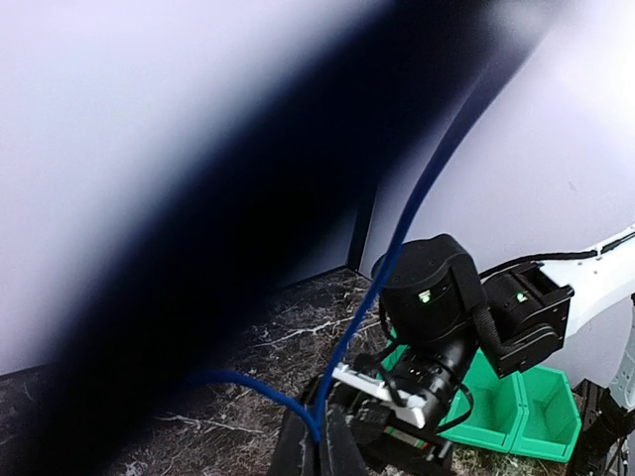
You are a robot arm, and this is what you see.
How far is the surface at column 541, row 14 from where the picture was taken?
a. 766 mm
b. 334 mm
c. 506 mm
c
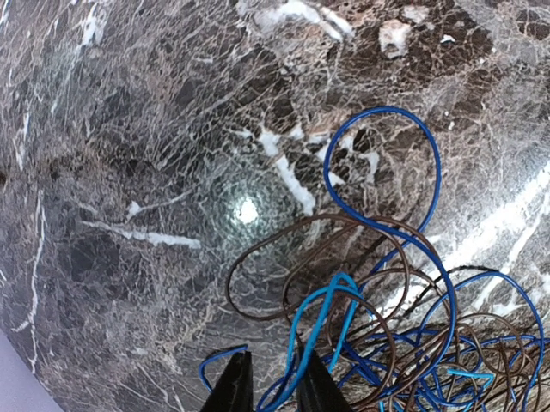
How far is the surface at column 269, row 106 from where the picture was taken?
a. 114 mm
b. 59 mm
a
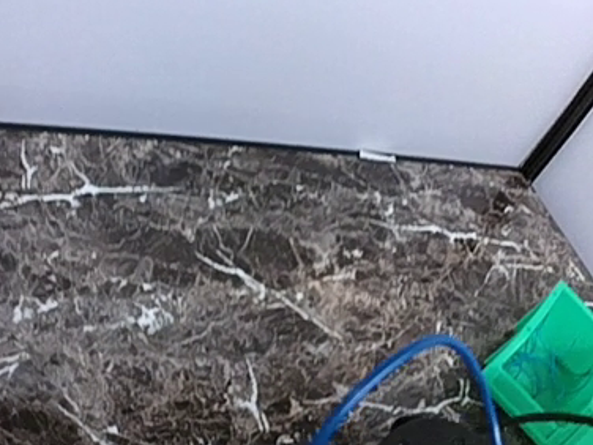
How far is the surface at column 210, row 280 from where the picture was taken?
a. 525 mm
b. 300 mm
a
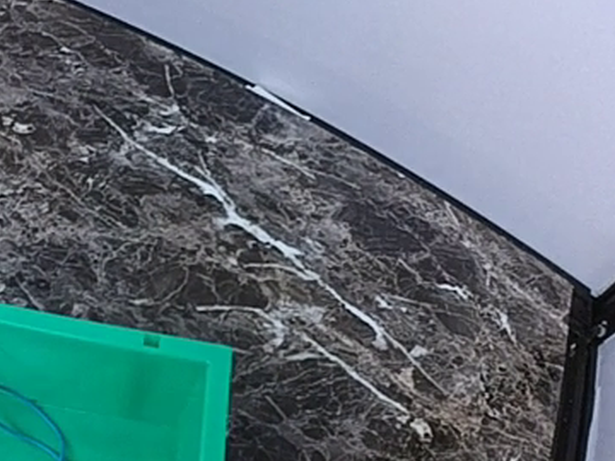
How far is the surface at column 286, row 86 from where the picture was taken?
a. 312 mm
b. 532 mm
b
